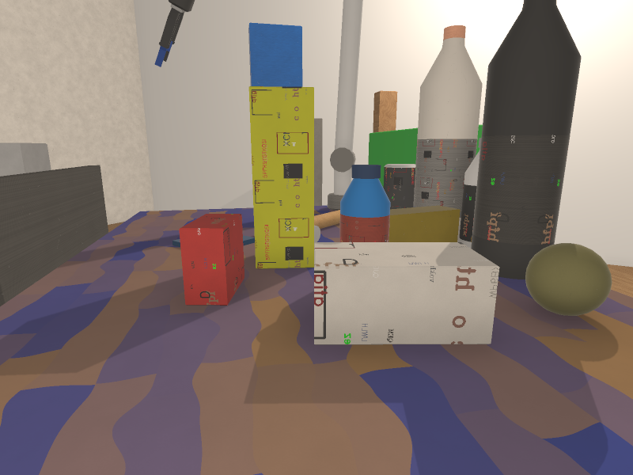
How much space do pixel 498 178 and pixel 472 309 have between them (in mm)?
201

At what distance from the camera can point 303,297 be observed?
14.79 inches

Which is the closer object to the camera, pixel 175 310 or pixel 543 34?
pixel 175 310

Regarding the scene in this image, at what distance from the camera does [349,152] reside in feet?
2.831

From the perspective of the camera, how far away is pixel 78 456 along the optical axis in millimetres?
182

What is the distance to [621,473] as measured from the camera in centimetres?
17.2

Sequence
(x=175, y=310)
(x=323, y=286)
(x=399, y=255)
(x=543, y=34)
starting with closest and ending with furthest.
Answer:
(x=323, y=286) → (x=399, y=255) → (x=175, y=310) → (x=543, y=34)

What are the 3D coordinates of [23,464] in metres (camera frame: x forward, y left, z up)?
(0.178, 0.136, -0.105)

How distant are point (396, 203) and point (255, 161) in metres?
0.391

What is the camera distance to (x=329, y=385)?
0.776 ft

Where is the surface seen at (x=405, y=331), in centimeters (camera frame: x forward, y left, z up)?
(28.2, -6.6, -6.9)

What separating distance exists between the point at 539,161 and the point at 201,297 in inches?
14.36

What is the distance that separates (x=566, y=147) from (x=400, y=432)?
0.361 meters

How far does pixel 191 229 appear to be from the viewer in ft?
1.115

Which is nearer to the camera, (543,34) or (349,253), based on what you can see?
(349,253)

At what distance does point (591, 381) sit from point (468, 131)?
0.395 metres

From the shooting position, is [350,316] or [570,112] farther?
[570,112]

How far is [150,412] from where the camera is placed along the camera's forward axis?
0.695 ft

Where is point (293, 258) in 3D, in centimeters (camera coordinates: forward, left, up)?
(46.3, 2.8, -2.5)

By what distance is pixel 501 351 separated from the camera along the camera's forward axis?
0.903 feet

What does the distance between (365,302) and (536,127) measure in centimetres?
27.1

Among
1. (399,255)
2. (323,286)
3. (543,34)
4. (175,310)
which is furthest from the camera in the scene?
(543,34)

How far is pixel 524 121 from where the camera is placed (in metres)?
0.392
